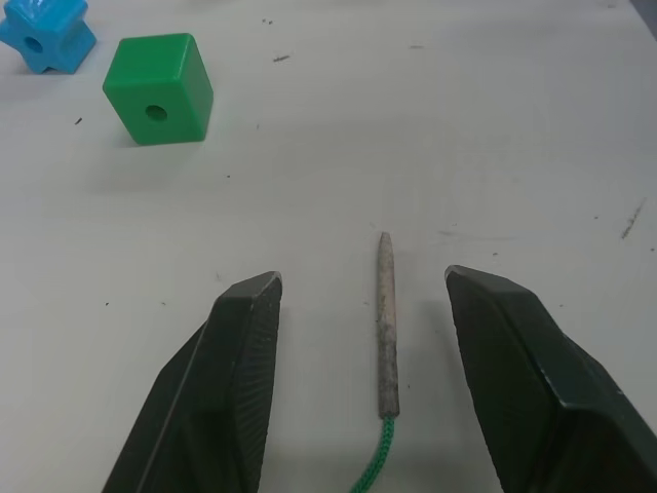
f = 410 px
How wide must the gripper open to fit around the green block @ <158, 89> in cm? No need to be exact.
4 cm

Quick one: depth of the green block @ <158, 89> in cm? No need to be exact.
14 cm

